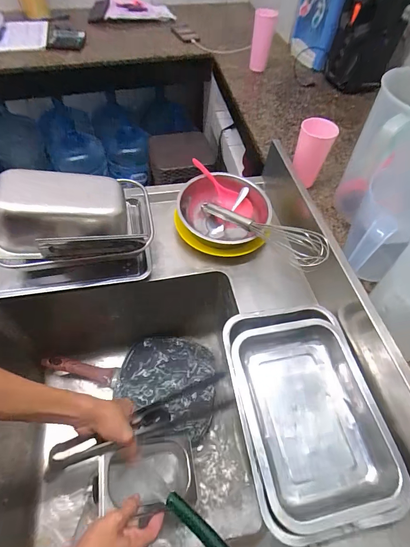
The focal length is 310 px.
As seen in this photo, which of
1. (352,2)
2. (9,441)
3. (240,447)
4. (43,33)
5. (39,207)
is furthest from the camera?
(43,33)

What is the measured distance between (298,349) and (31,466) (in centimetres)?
61.9

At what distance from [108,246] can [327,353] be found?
0.45 m

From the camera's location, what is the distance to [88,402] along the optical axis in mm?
468

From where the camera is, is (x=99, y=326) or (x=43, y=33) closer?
(x=99, y=326)

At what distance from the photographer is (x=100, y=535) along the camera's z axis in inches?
16.60

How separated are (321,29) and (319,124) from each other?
34.22 inches

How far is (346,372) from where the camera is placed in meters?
0.52

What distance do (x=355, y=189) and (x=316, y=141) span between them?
0.14 m

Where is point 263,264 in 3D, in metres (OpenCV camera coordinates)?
(0.127, -0.020, 0.663)

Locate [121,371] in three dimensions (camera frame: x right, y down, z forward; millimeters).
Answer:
(-208, 242, 774)

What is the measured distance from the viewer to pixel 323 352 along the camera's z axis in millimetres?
535

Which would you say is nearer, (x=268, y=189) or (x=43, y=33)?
(x=268, y=189)

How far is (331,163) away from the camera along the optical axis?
84.0 centimetres

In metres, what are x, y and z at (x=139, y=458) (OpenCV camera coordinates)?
(-0.125, 0.351, 0.597)

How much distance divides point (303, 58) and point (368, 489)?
1.31m

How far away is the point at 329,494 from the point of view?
16.63 inches

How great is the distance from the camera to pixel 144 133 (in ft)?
5.25

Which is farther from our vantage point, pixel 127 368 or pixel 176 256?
pixel 127 368

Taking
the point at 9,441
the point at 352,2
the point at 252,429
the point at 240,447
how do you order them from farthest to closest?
the point at 352,2
the point at 240,447
the point at 9,441
the point at 252,429

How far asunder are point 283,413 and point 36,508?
0.56 meters

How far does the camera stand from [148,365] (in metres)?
0.79

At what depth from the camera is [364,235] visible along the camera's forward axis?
19.49 inches
